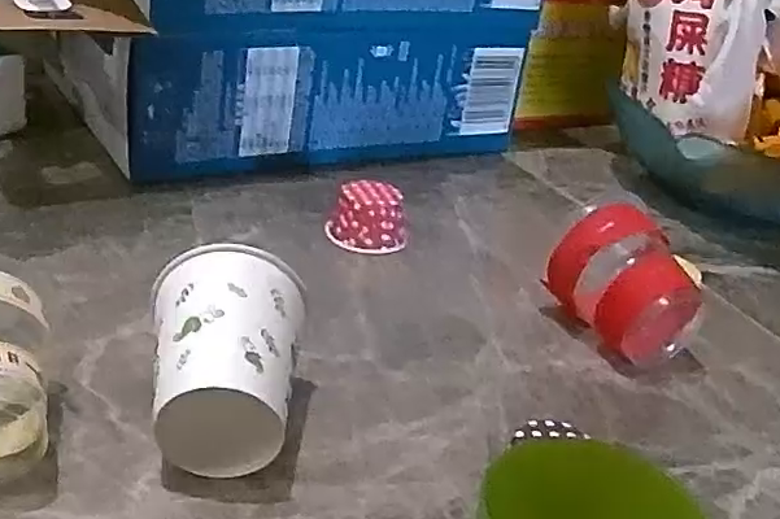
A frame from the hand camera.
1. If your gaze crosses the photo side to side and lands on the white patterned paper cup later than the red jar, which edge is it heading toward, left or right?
Left
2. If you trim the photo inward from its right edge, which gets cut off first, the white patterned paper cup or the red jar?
The red jar
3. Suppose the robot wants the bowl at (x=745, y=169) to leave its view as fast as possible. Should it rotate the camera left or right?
Left
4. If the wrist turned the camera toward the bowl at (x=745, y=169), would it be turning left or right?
Right
